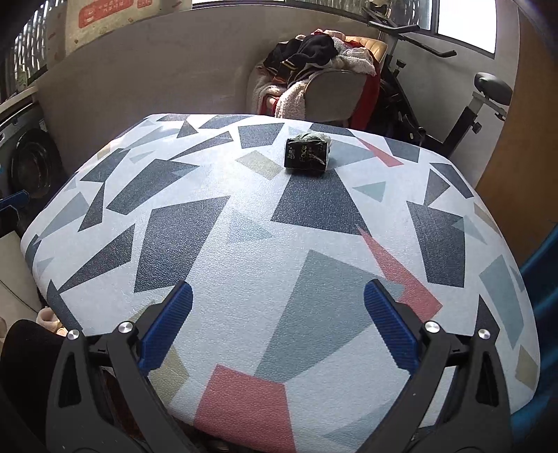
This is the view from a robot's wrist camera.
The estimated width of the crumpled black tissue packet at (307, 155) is 7 centimetres.
